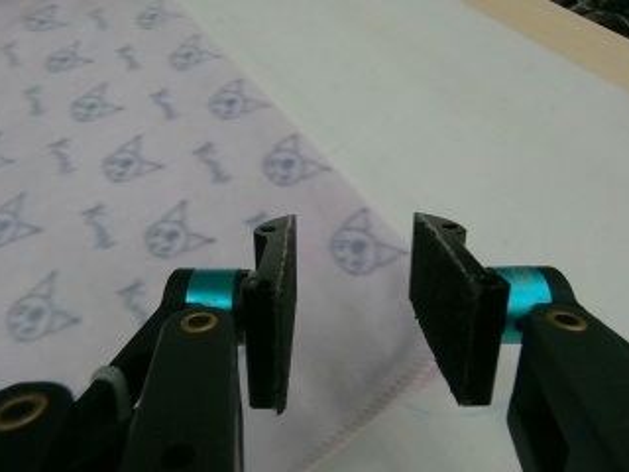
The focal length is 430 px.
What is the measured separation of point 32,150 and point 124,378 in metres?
0.215

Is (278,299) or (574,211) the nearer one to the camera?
(278,299)

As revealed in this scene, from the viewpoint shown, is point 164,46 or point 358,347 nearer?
point 358,347

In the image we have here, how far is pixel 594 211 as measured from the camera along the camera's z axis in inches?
7.52

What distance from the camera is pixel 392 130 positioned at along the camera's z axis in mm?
223

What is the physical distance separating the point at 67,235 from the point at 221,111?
10.1 cm

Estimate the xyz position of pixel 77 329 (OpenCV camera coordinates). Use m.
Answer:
(-0.094, 0.037, 0.167)

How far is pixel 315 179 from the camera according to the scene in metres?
0.198

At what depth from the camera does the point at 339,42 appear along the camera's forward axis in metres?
0.269

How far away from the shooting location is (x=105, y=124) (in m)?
0.235

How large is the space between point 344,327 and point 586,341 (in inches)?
3.96

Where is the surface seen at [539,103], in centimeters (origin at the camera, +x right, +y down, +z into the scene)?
(12.0, -7.1, 22.8)

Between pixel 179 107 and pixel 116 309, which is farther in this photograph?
pixel 179 107

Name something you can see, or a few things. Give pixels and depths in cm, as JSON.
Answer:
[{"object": "cloth", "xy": [91, 168], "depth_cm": 21.9}]

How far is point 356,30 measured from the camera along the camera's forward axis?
27.4 centimetres

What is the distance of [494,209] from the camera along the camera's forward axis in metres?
0.193

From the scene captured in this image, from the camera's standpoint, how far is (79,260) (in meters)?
0.189

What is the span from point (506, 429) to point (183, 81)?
0.237 m
